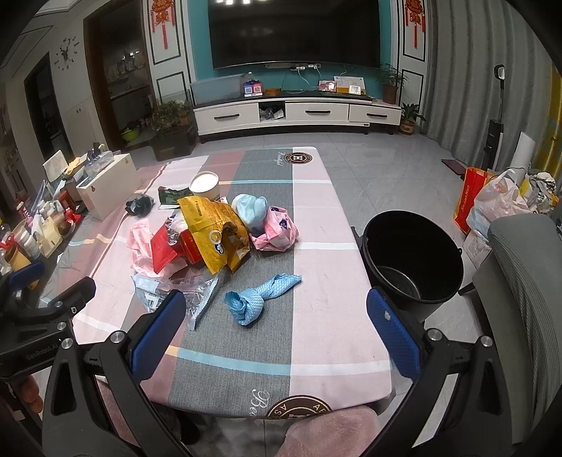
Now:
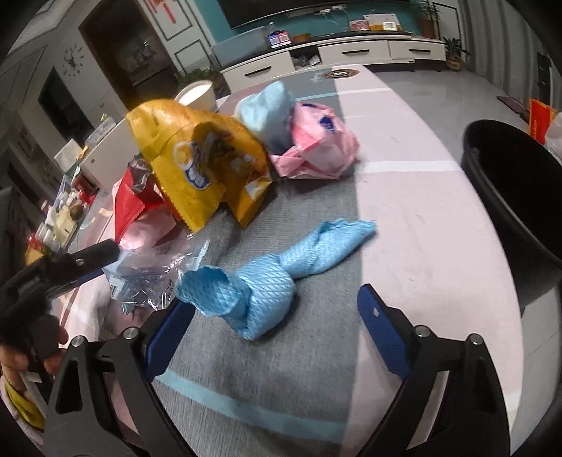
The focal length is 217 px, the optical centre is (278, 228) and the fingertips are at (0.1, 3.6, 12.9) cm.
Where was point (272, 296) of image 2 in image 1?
[256, 305]
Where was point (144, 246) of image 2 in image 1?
[163, 276]
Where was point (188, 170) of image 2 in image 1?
[217, 245]
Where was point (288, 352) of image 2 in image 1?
[260, 333]
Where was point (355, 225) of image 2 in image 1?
[291, 277]
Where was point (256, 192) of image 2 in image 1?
[241, 255]
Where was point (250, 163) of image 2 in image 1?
[241, 241]
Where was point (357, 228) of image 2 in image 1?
[292, 278]
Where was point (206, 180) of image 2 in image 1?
[223, 250]
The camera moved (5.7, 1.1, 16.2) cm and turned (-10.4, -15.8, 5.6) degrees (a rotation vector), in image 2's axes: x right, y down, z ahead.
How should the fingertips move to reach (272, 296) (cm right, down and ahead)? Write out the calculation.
In image 1: (256, 305)
Lens distortion: small
Corrected for the turn = (256, 305) rotated by (10.4, 15.8, -5.6) degrees = (322, 262)
Disparity in x = 322 − 272 = 50 px
Pixels from centre = 322 − 278 = 44 px
Depth = (focal length × move right − pixels from centre × move ahead) ÷ disparity = (217 × 5.7 − 44 × 16.2) ÷ 50 = (1236.9 − 712.8) ÷ 50 = 524.1 ÷ 50 = 10.5 cm
Right of the camera = (x − centre x) × depth ÷ focal length = (272 − 278) × 10.5 ÷ 217 = -0.3 cm
Down from the camera = (y − centre y) × depth ÷ focal length = (296 − 228) × 10.5 ÷ 217 = 3.3 cm
From the fingertips = (right, down, depth) − fingertips = (-0.3, 3.3, 10.5) − (0.1, 3.6, 12.9) = (-0.4, -0.3, -2.4) cm
If I closed now, would that point be between the fingertips? yes
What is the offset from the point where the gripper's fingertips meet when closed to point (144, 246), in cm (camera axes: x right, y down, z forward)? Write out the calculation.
In image 1: (163, 276)
Lens distortion: large, but it has little effect on this depth
Corrected for the turn = (163, 276) rotated by (10.4, 15.8, -5.6) degrees = (236, 240)
Disparity in x = 236 − 144 = 92 px
Pixels from centre = 236 − 278 = -42 px
Depth = (focal length × move right − pixels from centre × move ahead) ÷ disparity = (217 × 5.7 − (-42) × 16.2) ÷ 92 = (1236.9 − (-680.4)) ÷ 92 = 1917.3 ÷ 92 = 20.8 cm
Right of the camera ≈ -14.9 cm
Down from the camera ≈ 2.0 cm
From the fingertips = (right, down, depth) − fingertips = (-14.9, 2.0, 20.8) − (0.1, 3.6, 12.9) = (-15.0, -1.6, 7.9) cm
If I closed now, would that point be between the fingertips? no
